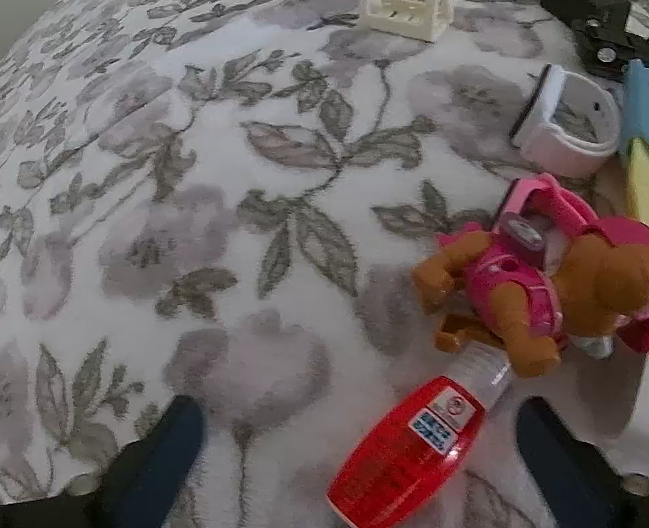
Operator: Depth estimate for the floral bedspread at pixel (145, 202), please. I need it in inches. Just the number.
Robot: 7.8
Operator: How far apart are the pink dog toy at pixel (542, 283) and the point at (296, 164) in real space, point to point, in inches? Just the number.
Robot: 4.9
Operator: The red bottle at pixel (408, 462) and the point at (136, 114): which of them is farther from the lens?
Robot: point at (136, 114)
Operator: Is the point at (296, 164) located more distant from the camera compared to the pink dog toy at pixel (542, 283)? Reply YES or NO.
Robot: YES.
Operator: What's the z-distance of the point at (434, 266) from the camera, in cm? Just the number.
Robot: 11.4
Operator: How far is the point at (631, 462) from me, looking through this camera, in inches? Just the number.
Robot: 4.0
